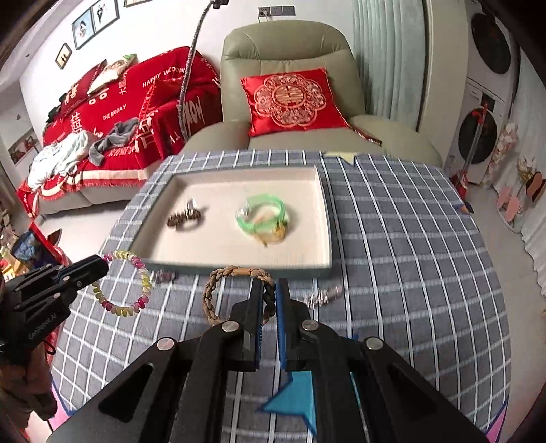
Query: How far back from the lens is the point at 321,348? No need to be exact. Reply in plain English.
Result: The camera is 6 centimetres from the point at 321,348.
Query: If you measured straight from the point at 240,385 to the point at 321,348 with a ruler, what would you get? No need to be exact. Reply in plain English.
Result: Best guess: 18 centimetres.
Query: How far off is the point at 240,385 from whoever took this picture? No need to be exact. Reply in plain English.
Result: Looks like 18 centimetres.
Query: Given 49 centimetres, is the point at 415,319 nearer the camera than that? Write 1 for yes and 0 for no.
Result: 1
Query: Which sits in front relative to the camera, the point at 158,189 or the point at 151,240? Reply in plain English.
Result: That would be the point at 151,240.
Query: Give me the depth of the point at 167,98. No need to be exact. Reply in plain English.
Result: Roughly 86 centimetres from the viewpoint.
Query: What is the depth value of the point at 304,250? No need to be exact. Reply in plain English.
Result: The point at 304,250 sits about 28 centimetres away.
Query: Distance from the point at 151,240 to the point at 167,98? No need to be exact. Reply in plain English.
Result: Close to 97 centimetres.
